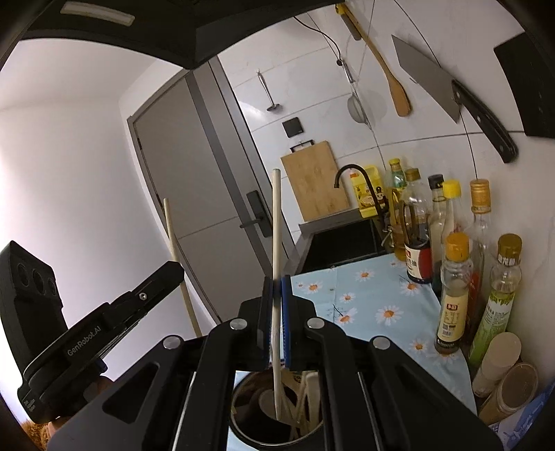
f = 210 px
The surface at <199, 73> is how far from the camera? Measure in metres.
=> Roughly 1.016 metres.
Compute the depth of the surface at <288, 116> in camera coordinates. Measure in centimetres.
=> Roughly 98.3 centimetres.
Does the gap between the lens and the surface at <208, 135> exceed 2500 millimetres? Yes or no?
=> No.
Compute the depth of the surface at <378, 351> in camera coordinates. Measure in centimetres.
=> Roughly 6.1 centimetres.
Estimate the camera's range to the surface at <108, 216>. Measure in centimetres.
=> Roughly 110.9 centimetres.
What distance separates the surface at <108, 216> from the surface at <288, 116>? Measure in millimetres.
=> Roughly 1291 millimetres.
